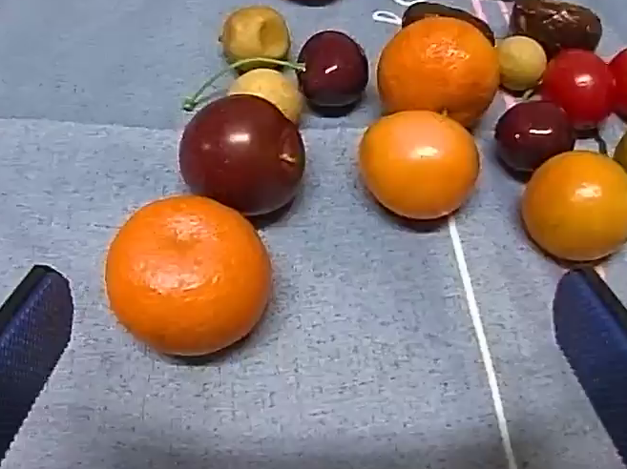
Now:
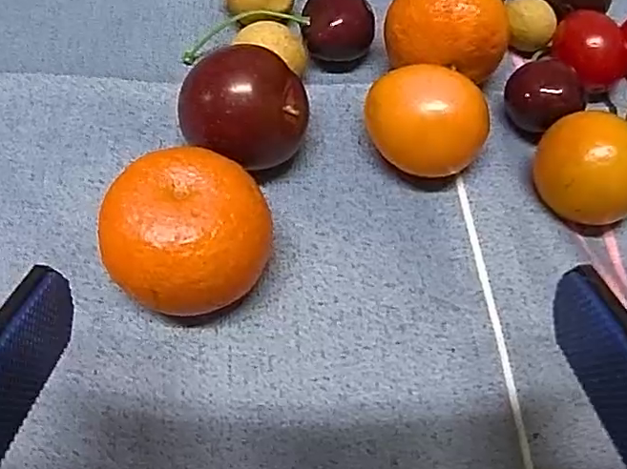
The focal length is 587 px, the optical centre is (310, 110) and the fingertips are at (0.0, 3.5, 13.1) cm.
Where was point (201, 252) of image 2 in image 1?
[203, 297]
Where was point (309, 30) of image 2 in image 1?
[305, 76]
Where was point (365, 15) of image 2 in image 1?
[359, 60]
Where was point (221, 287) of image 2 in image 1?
[223, 329]
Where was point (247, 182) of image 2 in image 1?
[247, 229]
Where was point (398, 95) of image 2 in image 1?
[391, 141]
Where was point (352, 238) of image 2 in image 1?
[349, 279]
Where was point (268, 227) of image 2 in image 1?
[267, 270]
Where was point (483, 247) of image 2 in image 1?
[475, 285]
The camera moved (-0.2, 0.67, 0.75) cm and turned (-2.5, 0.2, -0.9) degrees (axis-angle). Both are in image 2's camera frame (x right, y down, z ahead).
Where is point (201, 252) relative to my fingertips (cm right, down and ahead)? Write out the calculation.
Same point in image 1: (203, 297)
Lens distortion: too large to triangulate
Estimated depth ≈ 13.1 cm
Right of the camera = (x − centre x) × depth / focal length = (201 − 310) × 13.1 / 587 = -2.4 cm
Down from the camera = (y − centre y) × depth / focal length = (252 − 110) × 13.1 / 587 = 3.2 cm
Offset = (right, down, depth) − fingertips = (-2.4, 3.2, 13.1) − (0.0, 3.5, 13.1) = (-2.4, -0.3, 0.0) cm
Between the fingers? maybe
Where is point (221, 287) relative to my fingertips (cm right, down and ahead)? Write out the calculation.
Same point in image 1: (223, 329)
Lens distortion: too large to triangulate
Estimated depth ≈ 13.4 cm
Right of the camera ≈ -2.1 cm
Down from the camera ≈ 4.2 cm
Offset = (right, down, depth) − fingertips = (-2.1, 4.2, 13.4) − (0.0, 3.5, 13.1) = (-2.1, 0.7, 0.3) cm
Between the fingers? maybe
